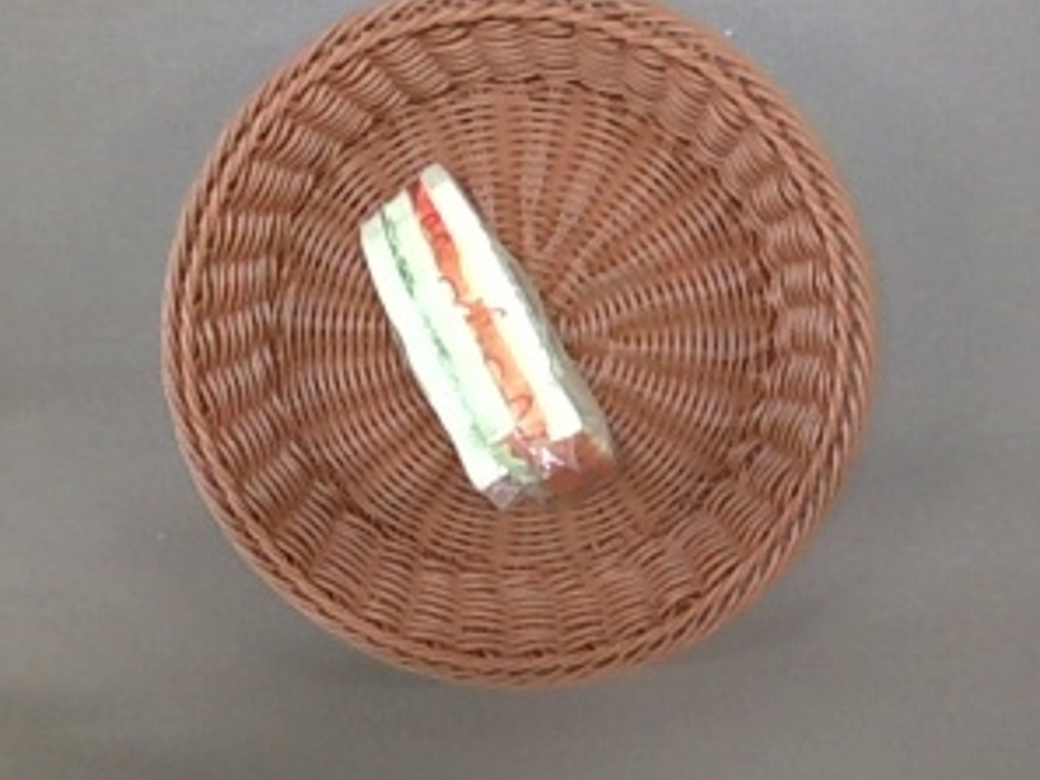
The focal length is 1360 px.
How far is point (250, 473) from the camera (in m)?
0.588
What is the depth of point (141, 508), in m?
0.634
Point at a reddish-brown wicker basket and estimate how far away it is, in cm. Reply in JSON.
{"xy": [674, 215], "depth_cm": 59.2}
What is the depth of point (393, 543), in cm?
61.8
